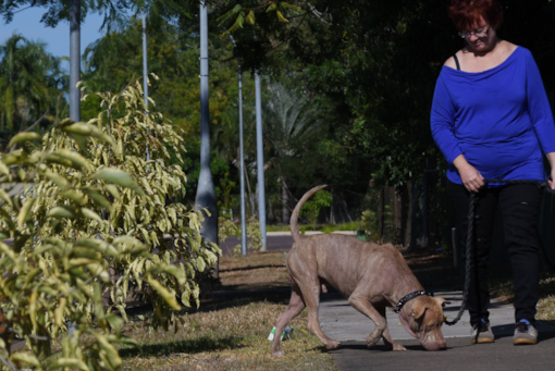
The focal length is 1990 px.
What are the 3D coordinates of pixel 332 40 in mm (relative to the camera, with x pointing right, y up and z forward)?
(1183, 3116, 42724)

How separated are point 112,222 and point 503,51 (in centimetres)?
288

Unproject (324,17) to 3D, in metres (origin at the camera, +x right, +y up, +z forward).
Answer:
(1.00, 3.54, 41.88)

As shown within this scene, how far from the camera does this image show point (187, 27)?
172ft

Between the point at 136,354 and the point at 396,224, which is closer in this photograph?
the point at 136,354

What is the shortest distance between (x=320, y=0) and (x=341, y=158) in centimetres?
3178

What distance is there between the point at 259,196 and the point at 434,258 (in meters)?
29.9

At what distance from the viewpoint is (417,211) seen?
5665cm

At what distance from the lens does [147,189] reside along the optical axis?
13.3 m

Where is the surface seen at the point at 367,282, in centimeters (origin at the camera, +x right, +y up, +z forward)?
(53, -57, 1169)

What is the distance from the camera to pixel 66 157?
450cm

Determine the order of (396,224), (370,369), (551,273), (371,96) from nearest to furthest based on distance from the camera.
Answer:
(370,369) → (551,273) → (371,96) → (396,224)

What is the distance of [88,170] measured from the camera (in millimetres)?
4785

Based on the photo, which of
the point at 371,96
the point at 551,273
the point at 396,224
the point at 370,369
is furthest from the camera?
the point at 396,224

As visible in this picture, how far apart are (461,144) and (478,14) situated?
2.78ft

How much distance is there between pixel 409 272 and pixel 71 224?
215 centimetres

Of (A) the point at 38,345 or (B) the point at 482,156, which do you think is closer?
(A) the point at 38,345

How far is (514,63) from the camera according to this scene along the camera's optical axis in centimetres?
1211

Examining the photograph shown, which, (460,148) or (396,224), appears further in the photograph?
(396,224)

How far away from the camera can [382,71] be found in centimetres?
3885

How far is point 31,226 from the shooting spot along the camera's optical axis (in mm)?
11371

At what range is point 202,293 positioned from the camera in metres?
27.9

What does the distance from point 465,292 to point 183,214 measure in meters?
2.78
